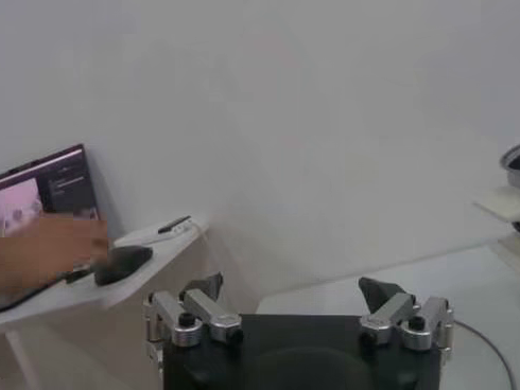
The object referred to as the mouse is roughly 8 cm long.
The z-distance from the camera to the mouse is 51 cm.
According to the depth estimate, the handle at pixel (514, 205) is 33 cm from the camera.
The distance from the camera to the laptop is 82 cm.
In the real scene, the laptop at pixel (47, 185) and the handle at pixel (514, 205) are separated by 92 cm, point to point.
